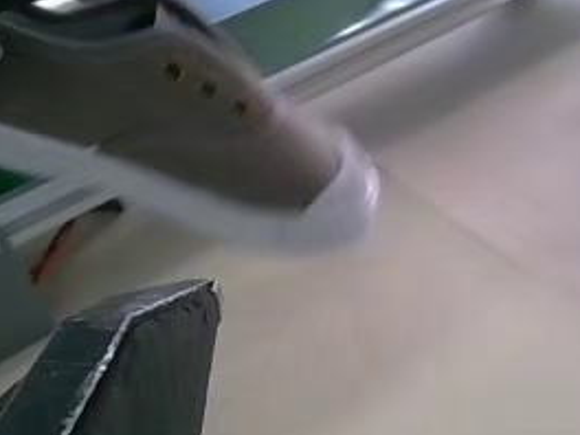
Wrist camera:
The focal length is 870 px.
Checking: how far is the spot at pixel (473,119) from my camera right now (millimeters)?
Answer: 524
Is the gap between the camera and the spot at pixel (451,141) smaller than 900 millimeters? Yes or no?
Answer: yes
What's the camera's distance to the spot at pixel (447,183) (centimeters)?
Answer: 47.4
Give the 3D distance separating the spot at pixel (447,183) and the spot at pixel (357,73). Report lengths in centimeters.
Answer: 7.8
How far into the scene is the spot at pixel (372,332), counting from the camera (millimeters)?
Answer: 388
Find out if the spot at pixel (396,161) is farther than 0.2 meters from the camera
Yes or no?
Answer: yes
